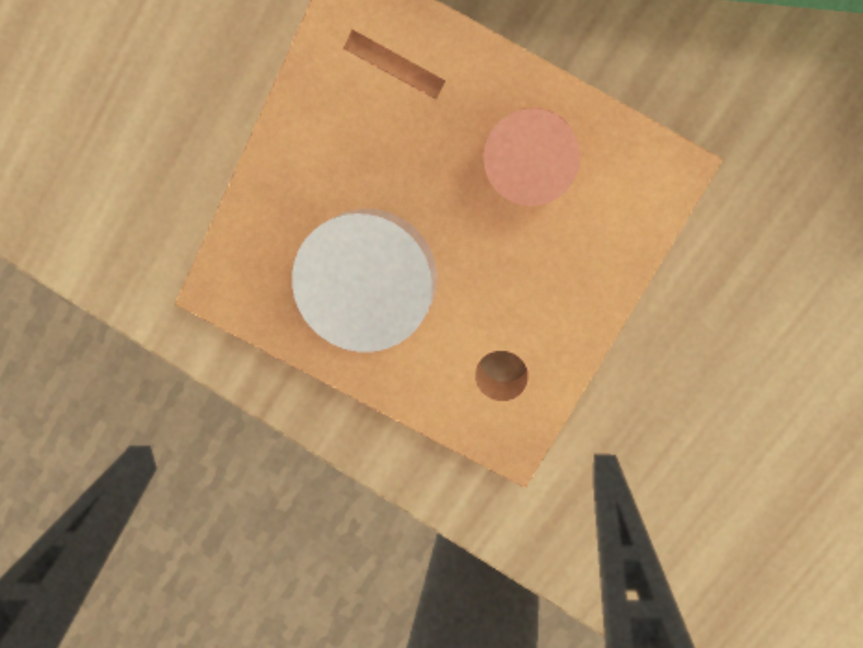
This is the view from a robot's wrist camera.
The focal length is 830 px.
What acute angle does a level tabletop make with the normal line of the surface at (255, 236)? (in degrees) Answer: about 90°
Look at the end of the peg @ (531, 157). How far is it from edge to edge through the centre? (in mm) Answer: about 26mm
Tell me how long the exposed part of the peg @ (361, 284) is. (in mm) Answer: about 11mm
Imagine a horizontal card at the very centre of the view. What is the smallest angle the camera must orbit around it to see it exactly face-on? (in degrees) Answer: about 17°
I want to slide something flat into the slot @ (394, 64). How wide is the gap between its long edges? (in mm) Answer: about 6mm
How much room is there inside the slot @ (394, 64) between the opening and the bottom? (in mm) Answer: about 7mm
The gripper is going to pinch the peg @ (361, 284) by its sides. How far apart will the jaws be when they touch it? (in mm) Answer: about 42mm
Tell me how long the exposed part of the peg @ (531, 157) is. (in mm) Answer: about 26mm
